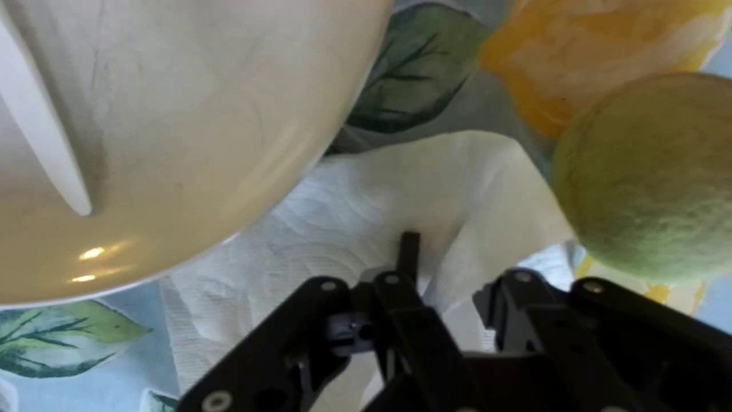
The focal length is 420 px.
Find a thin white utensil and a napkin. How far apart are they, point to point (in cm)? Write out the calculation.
Thin white utensil: pixel (24, 92), depth ≈ 12.2 cm
Napkin: pixel (450, 186), depth ≈ 14.7 cm
Gap in the image plane ≈ 13.1 cm
Depth gap = 14.7 − 12.2 = 2.5 cm
Distance = √(gap in the image plane² + depth gap²) = √(13.1² + 2.5²) = 13.3 cm
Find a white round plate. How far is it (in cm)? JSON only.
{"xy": [204, 89], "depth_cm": 12.8}
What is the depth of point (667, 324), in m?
0.104
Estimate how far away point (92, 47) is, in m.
0.123
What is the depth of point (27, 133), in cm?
12.6
